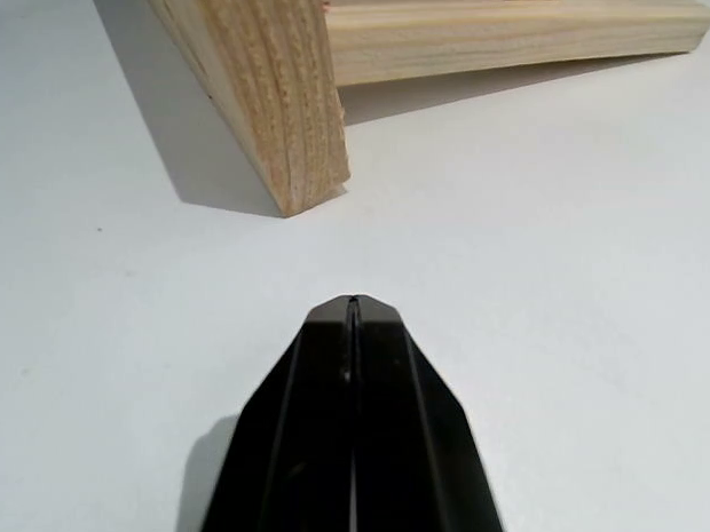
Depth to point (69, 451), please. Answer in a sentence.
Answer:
From the viewpoint of this photo, point (69, 451) is 8.8 cm away.
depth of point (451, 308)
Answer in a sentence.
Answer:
Measured from the camera, point (451, 308) is 12.0 cm away.
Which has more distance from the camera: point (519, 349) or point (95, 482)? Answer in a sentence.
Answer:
From the camera's viewpoint, the farther of point (95, 482) and point (519, 349) is point (519, 349).
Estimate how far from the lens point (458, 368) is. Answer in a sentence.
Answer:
The depth of point (458, 368) is 10.7 cm.
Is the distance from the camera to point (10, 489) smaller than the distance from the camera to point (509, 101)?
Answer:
Yes.
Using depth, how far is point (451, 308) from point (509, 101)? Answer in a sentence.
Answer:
In the real scene, point (451, 308) and point (509, 101) are separated by 13.9 cm, point to point.
